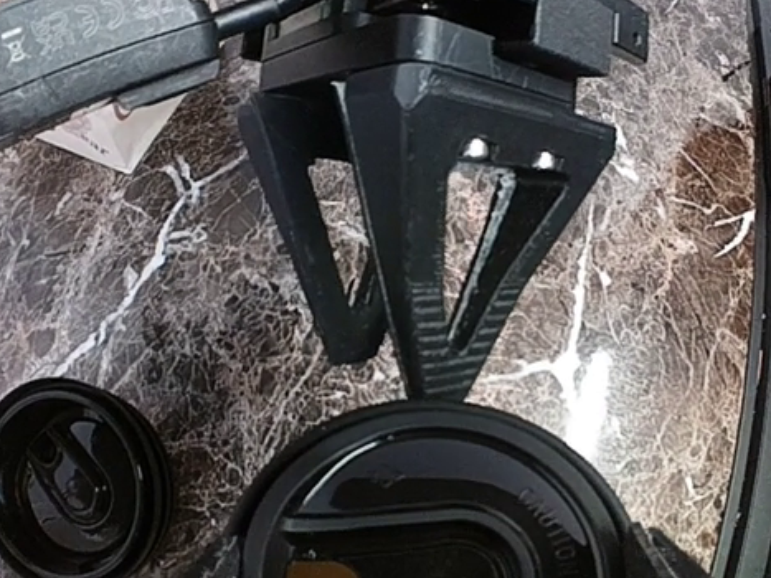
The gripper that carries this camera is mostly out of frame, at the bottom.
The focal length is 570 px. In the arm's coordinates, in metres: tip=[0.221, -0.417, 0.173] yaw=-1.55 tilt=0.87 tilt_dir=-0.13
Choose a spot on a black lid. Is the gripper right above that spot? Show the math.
Black lid: pixel (71, 466)
Spot straight below the gripper: (439, 566)
Error right in the picture ≈ -0.135 m
Error up in the picture ≈ 0.019 m
Picture right, in the arm's axes = (cos(yaw), sin(yaw)) = (cos(-1.55), sin(-1.55)) = (0.021, -1.000)
Picture up, in the arm's axes = (-sin(yaw), cos(yaw)) = (1.000, 0.021)
Move = error right × picture right + error up × picture up = -0.135 × (0.021, -1.000) + 0.019 × (1.000, 0.021) = (0.016, 0.135) m
Goal = tip + move = (0.221, -0.417) + (0.016, 0.135) = (0.237, -0.282) m
Distance to move = √(0.016² + 0.135²) = 0.136 m
Lined up (within 0.02 m)? 0.136 ≥ 0.02, so no
